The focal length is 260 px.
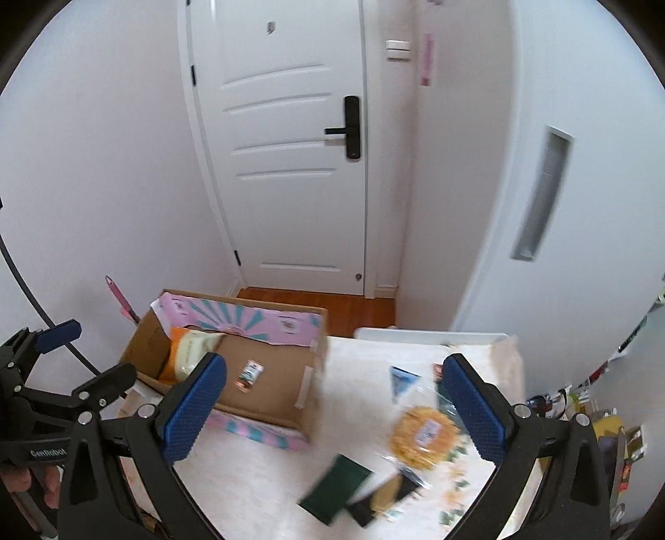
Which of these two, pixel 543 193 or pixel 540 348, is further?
pixel 540 348

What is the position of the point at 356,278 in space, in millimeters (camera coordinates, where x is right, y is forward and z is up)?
(135, 1434, 31)

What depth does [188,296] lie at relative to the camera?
0.390 m

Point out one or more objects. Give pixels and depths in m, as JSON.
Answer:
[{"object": "dark green packet", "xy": [336, 488], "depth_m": 0.249}, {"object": "darker pouch", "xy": [380, 497], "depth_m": 0.232}, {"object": "small blue triangular packet", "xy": [402, 380], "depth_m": 0.367}, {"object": "round yellow snack", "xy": [423, 432], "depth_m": 0.278}, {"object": "white table", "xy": [270, 489], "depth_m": 0.250}]

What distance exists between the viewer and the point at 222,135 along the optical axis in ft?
3.130

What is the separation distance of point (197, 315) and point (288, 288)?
45.97 inches

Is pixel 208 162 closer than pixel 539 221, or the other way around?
pixel 539 221

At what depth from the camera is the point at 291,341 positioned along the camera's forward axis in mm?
407

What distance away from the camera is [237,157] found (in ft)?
3.381

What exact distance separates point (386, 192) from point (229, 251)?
3.111ft

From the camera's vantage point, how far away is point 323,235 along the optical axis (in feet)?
4.177

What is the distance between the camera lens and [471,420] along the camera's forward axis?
74 millimetres

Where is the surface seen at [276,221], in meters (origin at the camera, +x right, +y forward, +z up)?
(-0.288, 1.254, 0.316)

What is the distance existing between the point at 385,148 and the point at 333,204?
1.187ft

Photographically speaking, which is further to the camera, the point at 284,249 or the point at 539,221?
the point at 284,249

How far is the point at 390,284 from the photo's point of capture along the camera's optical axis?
4.702 feet

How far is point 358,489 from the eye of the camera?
0.816 ft

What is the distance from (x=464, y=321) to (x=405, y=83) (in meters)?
0.881
